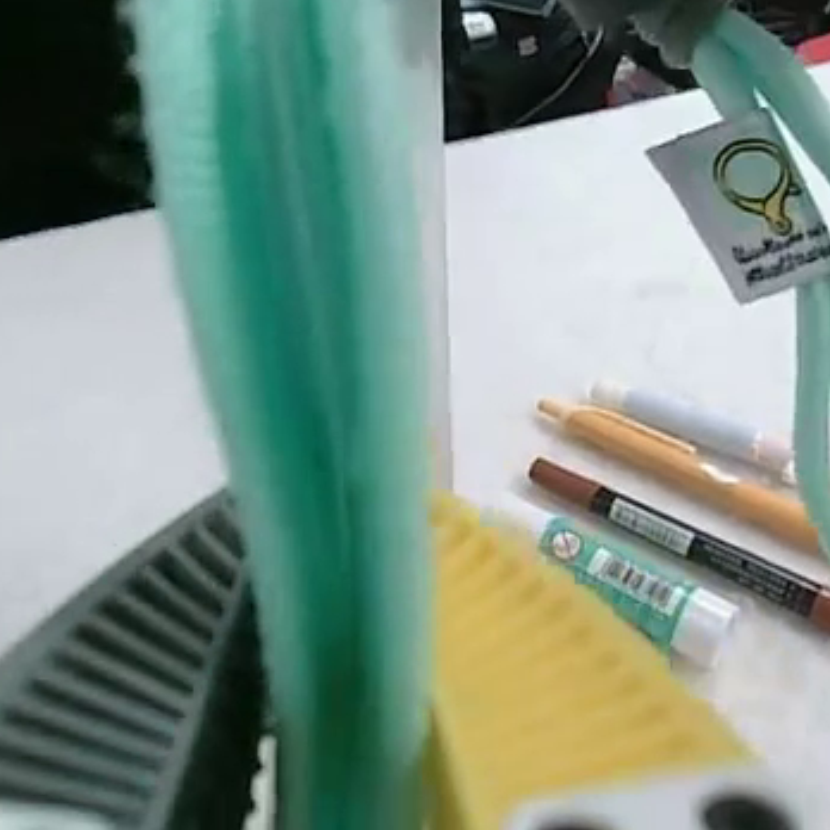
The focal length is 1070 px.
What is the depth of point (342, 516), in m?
0.102
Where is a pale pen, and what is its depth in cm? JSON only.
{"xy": [695, 416], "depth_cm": 38.9}
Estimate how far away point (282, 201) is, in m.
0.098
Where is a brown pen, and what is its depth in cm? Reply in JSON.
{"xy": [742, 573], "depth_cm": 33.2}
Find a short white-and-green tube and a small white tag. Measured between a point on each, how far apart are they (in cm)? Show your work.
Short white-and-green tube: pixel (635, 578), depth ≈ 31.9 cm
Small white tag: pixel (747, 203), depth ≈ 16.0 cm
Offset across the image ≈ 10.4 cm
Depth offset = 31.9 − 16.0 = 15.9 cm
Distance = √(offset across the image² + depth offset²) = √(10.4² + 15.9²) = 19.0 cm
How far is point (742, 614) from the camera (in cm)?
32.6
